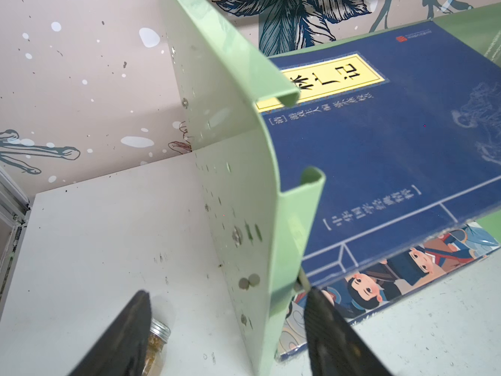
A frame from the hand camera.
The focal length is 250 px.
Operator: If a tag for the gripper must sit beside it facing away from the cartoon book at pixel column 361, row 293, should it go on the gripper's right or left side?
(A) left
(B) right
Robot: A
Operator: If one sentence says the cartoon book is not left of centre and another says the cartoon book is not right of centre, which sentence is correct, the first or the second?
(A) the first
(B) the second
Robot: A
